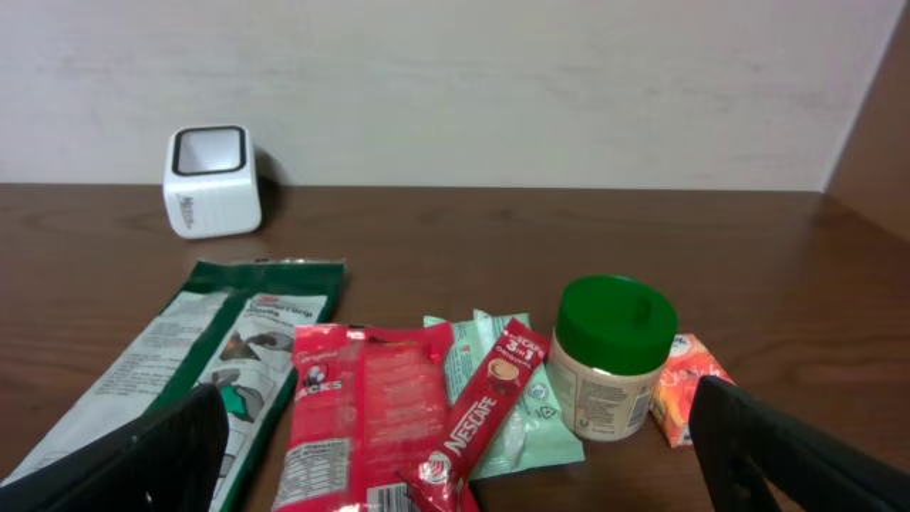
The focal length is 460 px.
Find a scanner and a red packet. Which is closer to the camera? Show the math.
Scanner: pixel (211, 179), depth: about 46.0 cm
Red packet: pixel (349, 413), depth: about 26.0 cm
Comparison: 26.0 < 46.0
Closer to the camera: red packet
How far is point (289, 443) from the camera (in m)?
0.254
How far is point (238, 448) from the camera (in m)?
0.255
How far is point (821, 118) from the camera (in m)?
0.582
